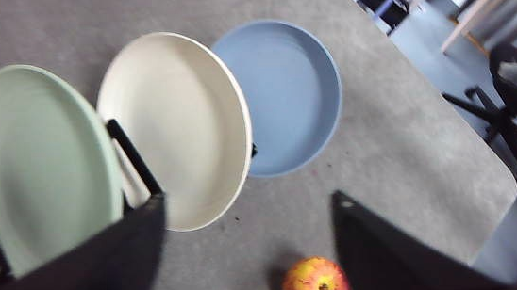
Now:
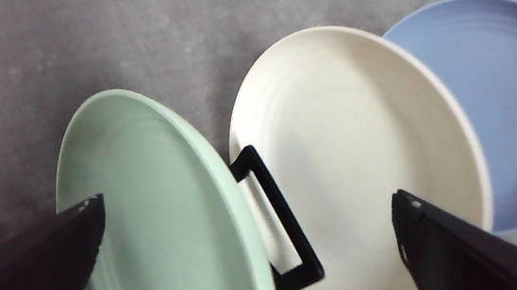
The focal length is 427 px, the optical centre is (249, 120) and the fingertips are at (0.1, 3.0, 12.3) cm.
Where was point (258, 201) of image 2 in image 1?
[119, 159]
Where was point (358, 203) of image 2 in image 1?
[189, 154]
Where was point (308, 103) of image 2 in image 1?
[154, 87]
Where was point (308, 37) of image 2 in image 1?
[149, 40]
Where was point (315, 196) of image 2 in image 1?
[161, 152]
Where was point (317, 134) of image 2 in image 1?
[160, 108]
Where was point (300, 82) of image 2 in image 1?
[147, 73]
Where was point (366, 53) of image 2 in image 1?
[188, 51]
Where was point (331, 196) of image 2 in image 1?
[171, 151]
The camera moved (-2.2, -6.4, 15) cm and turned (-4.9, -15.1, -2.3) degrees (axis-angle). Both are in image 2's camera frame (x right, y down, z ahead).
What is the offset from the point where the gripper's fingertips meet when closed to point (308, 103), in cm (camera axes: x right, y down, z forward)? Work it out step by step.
In image 1: (154, 87)
Lens distortion: small
Corrected for the turn = (154, 87) rotated by (4.9, 15.1, 2.3) degrees = (270, 49)
Shift in y = 49 − 103 = -54 px
Pixels from centre = 49 − 120 = -71 px
Depth = (focal length × move down − pixels from centre × move ahead) ÷ shift = (427 × (-6.4) − (-71) × 15) ÷ (-54) = (-2732.8 − (-1065)) ÷ (-54) = -1667.8 ÷ (-54) = 30.9 cm
Right of the camera = (x − centre x) × depth ÷ focal length = (308 − 249) × 30.9 ÷ 427 = 4.3 cm
Down from the camera = (y − centre y) × depth ÷ focal length = (103 − 120) × 30.9 ÷ 427 = -1.2 cm
Offset = (right, down, depth) − fingertips = (4.3, -1.2, 30.9) − (0.1, 3.0, 12.3) = (4.2, -4.2, 18.6) cm
Between the fingers? no
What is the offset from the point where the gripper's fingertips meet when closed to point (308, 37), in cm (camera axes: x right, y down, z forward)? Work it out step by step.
In image 1: (149, 40)
Lens distortion: small
Corrected for the turn = (149, 40) rotated by (4.9, 15.1, 2.3) degrees = (267, 2)
Shift in x = 267 − 308 = -41 px
Pixels from centre = 267 − 249 = 18 px
Depth = (focal length × move right − pixels from centre × move ahead) ÷ shift = (427 × (-2.2) − 18 × 15) ÷ (-41) = (-939.4 − 270) ÷ (-41) = -1209.4 ÷ (-41) = 29.5 cm
Right of the camera = (x − centre x) × depth ÷ focal length = (308 − 249) × 29.5 ÷ 427 = 4.1 cm
Down from the camera = (y − centre y) × depth ÷ focal length = (37 − 120) × 29.5 ÷ 427 = -5.7 cm
Offset = (right, down, depth) − fingertips = (4.1, -5.7, 29.5) − (0.1, 3.0, 12.3) = (4.0, -8.7, 17.2) cm
Between the fingers? no
